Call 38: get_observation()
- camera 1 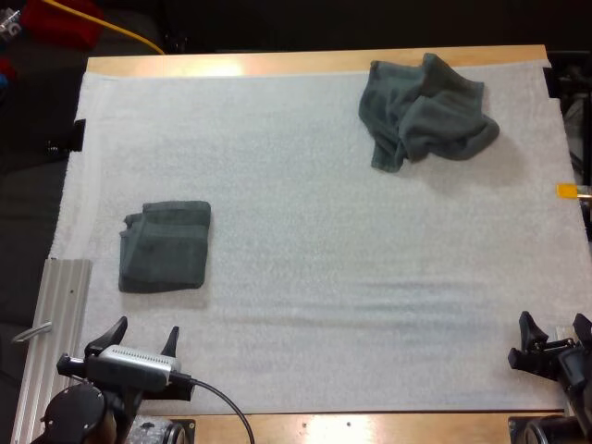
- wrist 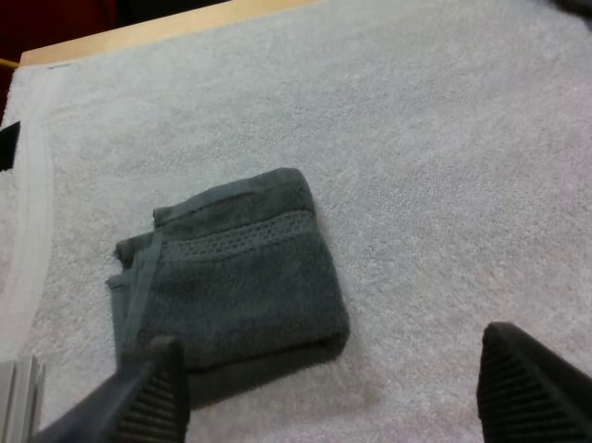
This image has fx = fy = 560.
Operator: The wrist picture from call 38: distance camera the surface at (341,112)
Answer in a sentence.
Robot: Seen from the camera, the surface at (341,112) lies at a depth of 51.7 centimeters.
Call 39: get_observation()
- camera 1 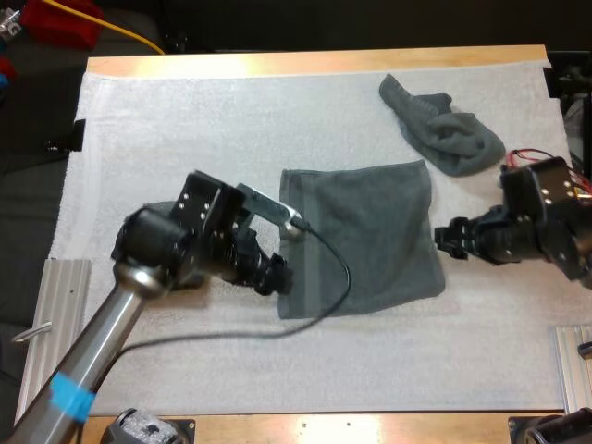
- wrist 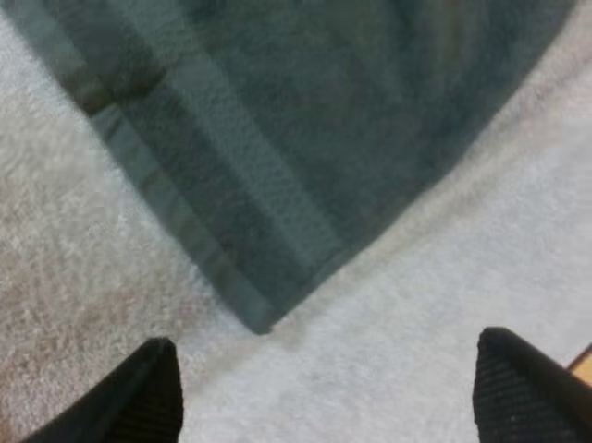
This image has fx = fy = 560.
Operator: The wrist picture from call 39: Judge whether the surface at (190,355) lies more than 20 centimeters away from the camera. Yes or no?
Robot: yes
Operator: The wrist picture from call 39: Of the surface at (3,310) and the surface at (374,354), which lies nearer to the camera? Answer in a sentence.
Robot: Of the surface at (374,354) and the surface at (3,310), the one nearer the lens is the surface at (3,310).
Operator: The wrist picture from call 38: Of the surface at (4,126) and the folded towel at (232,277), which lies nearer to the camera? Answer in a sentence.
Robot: Looking at the surface at (4,126) and the folded towel at (232,277), the camera sits closer to the folded towel at (232,277).
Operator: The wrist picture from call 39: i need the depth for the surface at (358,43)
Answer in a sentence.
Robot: Measured from the camera, the surface at (358,43) is 32.2 centimeters away.
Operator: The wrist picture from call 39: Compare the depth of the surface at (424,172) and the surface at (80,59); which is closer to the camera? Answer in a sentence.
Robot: In the comparison between the surface at (424,172) and the surface at (80,59), the closer to the camera is the surface at (80,59).
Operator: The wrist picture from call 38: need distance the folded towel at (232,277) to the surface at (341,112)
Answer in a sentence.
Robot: Between the folded towel at (232,277) and the surface at (341,112), the distance is 22.4 centimeters.
